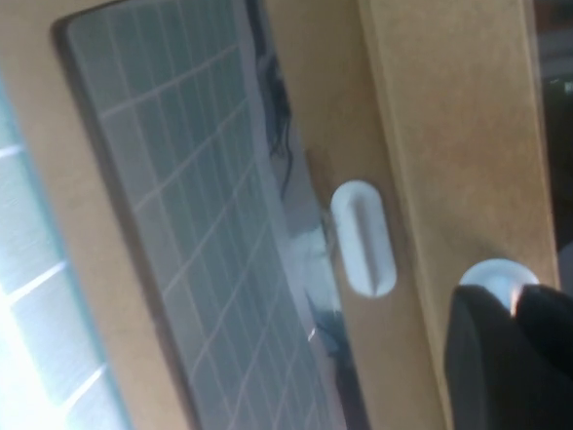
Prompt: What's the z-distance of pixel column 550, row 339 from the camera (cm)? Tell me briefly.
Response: 9.2 cm, roughly.

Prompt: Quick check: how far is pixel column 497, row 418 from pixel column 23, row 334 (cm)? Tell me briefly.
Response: About 19.6 cm.

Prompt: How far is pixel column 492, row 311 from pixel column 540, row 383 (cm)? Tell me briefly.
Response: 2.9 cm or so.

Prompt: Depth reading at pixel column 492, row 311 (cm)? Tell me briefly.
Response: About 10.0 cm from the camera.

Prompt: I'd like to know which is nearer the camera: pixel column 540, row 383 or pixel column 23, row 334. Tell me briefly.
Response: I'd say pixel column 540, row 383.

